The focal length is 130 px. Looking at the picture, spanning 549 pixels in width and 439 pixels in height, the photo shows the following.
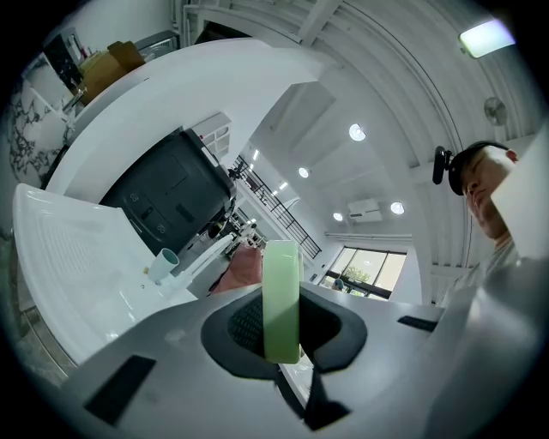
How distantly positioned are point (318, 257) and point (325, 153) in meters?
5.534

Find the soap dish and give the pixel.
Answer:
(280, 300)

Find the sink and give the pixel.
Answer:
(69, 256)

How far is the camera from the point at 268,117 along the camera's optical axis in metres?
5.401

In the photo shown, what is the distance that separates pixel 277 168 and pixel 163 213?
639.9cm

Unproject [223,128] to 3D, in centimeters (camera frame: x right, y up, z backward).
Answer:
(-84.0, 144.3, -173.3)

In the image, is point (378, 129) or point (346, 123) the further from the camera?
point (346, 123)

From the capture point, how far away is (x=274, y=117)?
532.2cm

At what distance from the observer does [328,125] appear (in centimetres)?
409.0

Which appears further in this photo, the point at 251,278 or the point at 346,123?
the point at 346,123

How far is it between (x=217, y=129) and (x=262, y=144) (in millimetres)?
4936

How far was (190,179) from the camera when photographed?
0.632 meters

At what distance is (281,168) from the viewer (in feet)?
21.189

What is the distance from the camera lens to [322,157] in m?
5.285

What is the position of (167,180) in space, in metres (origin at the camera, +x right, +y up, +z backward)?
(-0.586, 0.208, -0.566)

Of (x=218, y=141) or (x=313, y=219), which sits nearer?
(x=218, y=141)

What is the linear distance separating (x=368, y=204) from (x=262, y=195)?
4872mm

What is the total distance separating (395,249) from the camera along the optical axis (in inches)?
166.87

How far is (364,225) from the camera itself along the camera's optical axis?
18.477 ft
